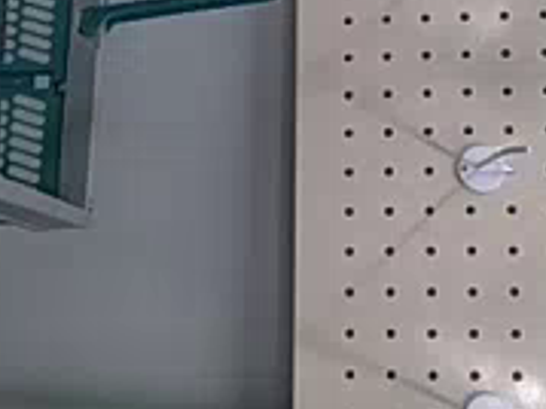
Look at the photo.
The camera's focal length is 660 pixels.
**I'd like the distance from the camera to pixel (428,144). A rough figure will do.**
476 mm

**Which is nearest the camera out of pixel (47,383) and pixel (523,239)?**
pixel (523,239)

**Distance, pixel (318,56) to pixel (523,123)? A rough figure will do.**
158 mm

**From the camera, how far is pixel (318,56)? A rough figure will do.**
497 mm

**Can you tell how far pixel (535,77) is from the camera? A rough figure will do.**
470 mm

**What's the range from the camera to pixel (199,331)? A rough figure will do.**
525 mm

